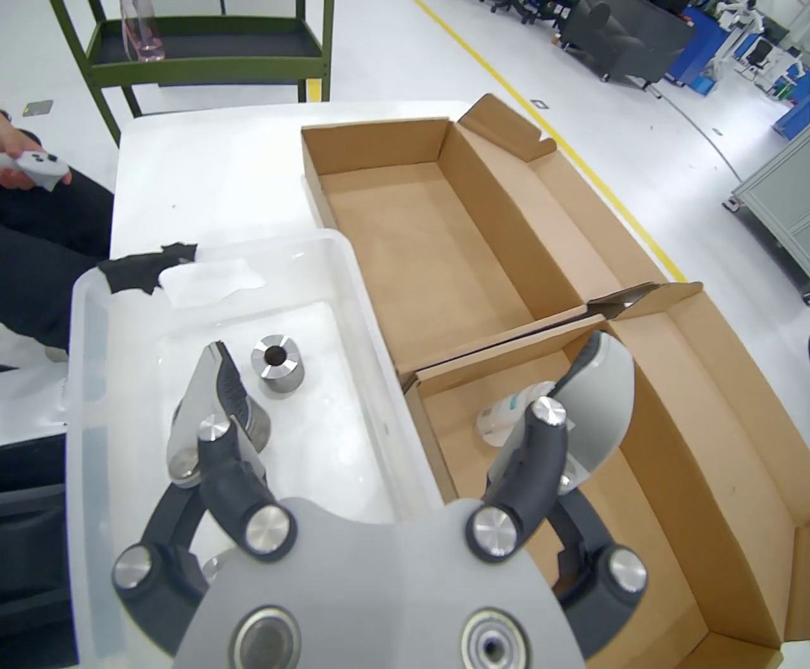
need width of the cylinder
Answer:
~0.036 m
what is distance between the cylinder at (x=277, y=366) and the tub at (x=373, y=329)
Answer:
~0.087 m
